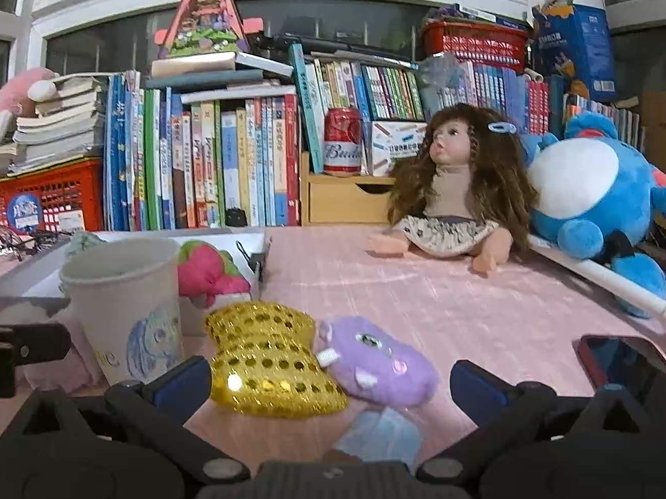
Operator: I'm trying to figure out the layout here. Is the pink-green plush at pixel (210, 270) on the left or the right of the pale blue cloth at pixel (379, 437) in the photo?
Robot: left
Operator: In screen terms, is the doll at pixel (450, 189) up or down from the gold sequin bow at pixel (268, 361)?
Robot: up
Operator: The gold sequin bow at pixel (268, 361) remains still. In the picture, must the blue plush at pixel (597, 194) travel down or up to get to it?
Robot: down
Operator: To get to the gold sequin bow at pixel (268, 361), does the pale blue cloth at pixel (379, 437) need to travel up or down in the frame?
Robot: up
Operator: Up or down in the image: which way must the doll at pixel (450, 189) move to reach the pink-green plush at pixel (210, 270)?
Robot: down
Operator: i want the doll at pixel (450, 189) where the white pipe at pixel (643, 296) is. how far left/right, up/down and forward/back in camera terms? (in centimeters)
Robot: right by 13.8 centimetres; down by 13.3 centimetres; back by 21.5 centimetres
